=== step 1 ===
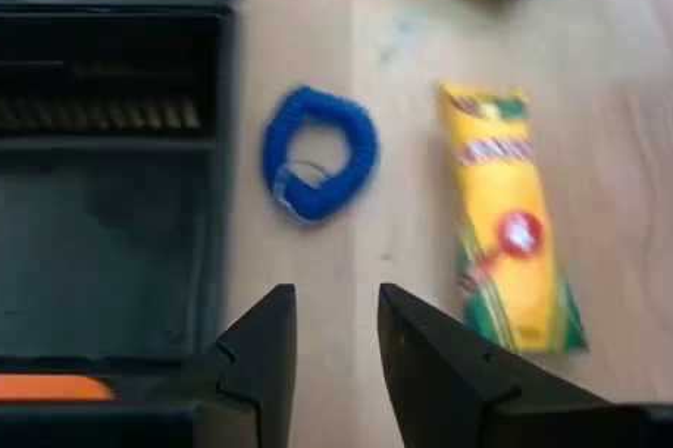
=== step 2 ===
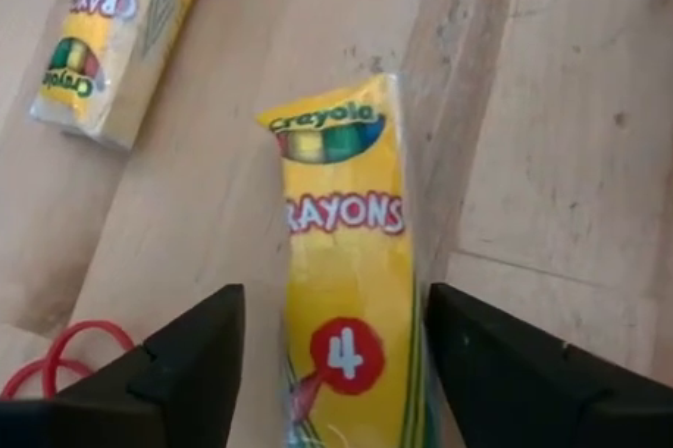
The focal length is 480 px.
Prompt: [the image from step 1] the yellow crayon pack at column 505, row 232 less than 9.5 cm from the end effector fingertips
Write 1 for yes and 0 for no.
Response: 1

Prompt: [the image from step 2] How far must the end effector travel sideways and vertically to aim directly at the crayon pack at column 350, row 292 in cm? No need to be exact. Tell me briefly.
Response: 0 cm to the right and 1 cm up should do it.

